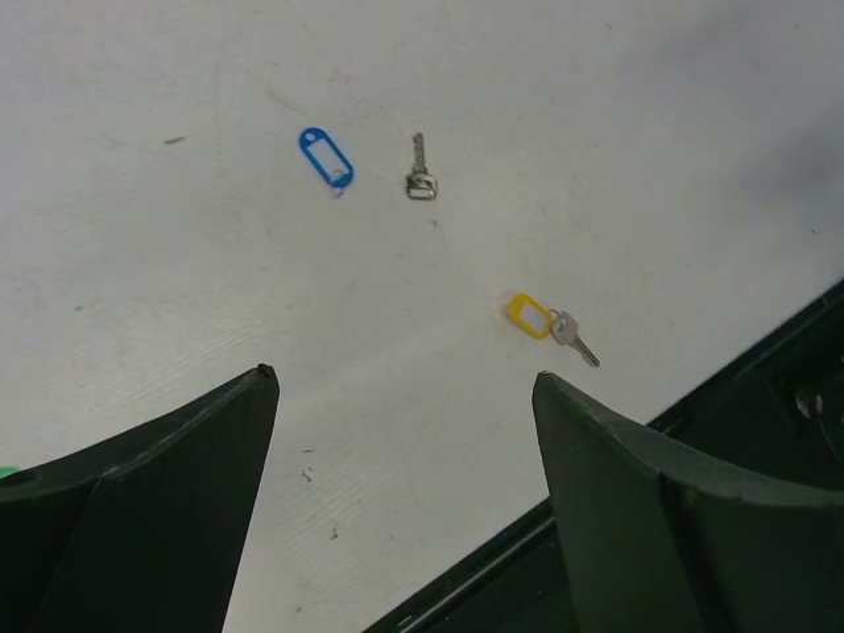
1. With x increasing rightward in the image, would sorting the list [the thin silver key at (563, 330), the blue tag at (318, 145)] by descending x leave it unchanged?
yes
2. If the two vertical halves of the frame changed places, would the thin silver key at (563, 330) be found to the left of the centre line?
yes
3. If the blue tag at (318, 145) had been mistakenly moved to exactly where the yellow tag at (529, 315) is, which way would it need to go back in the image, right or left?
left
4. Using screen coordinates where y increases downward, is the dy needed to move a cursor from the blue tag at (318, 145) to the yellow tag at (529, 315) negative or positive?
positive
